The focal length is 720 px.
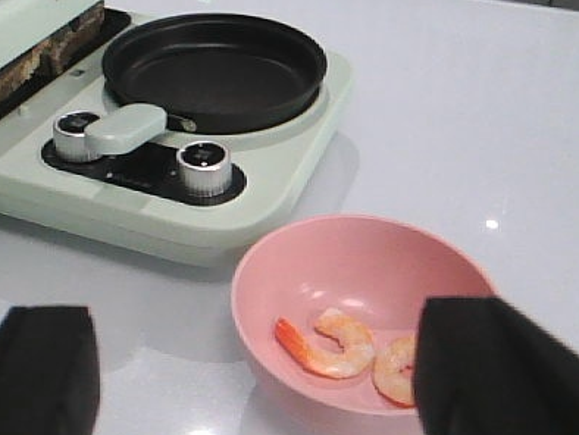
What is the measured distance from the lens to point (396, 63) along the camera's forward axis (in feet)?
2.309

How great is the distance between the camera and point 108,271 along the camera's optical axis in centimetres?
44.9

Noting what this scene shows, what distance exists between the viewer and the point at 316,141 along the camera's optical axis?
0.478 meters

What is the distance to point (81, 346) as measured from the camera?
0.100 metres

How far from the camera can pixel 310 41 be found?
1.802 ft

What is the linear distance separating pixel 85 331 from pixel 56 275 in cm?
35.9

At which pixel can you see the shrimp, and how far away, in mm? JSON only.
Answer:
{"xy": [343, 338], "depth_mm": 401}

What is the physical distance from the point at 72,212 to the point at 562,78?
1.610 feet

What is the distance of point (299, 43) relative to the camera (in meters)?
0.556

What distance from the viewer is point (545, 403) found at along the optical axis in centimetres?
8.6

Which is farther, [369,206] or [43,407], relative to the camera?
[369,206]

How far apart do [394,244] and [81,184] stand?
18.5 cm

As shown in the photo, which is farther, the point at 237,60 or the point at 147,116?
the point at 237,60

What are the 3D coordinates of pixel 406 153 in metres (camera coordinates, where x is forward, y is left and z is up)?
(0.578, -0.092, 0.051)

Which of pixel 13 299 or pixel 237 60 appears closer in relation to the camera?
pixel 13 299

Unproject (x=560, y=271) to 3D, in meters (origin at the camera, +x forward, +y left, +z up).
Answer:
(0.481, -0.172, -0.033)

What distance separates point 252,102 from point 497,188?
0.193m

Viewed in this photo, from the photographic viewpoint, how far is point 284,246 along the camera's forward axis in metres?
0.398
